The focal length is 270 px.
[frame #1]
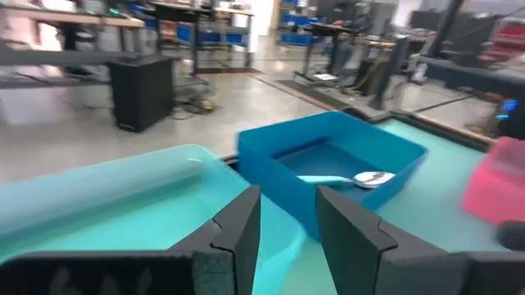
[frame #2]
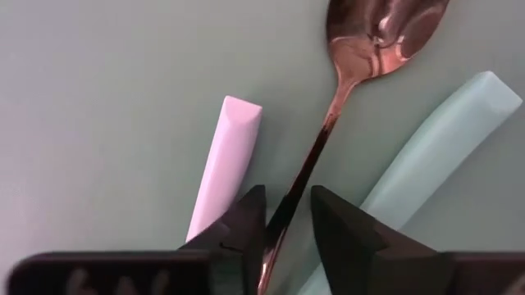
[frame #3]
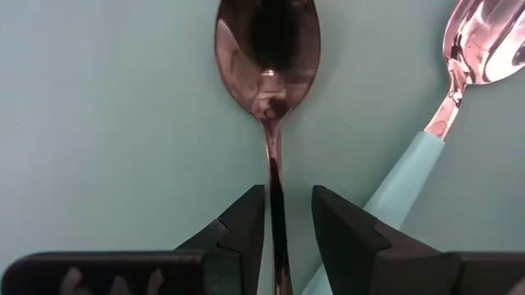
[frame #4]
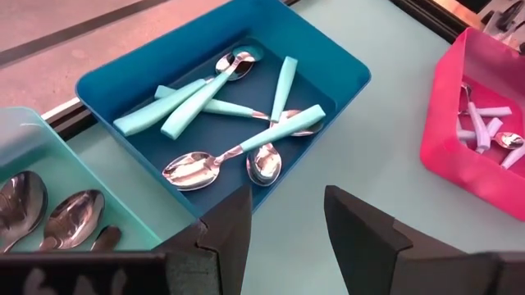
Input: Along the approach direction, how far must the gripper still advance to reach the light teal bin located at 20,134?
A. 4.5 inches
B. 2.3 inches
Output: A
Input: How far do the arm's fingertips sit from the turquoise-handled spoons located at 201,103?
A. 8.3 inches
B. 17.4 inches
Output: A
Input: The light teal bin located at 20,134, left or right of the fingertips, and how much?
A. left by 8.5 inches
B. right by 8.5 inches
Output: A
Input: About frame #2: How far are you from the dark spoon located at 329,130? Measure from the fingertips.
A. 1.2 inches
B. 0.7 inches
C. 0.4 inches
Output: A
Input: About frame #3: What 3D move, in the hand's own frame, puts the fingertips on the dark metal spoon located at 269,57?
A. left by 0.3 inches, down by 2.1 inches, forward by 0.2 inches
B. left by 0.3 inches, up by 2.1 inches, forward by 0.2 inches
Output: B
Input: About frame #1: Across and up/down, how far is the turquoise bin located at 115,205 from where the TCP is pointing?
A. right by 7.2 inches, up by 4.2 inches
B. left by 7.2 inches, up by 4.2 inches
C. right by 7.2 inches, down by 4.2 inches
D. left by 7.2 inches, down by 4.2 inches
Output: D
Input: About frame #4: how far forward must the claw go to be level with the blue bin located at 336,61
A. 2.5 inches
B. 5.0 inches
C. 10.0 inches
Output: C
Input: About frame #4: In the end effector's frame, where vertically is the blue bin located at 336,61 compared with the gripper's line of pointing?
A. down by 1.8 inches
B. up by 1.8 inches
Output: B
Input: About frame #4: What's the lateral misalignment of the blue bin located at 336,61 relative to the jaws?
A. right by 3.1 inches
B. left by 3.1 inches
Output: A
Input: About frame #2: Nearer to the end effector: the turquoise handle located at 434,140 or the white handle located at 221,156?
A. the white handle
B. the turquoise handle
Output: A
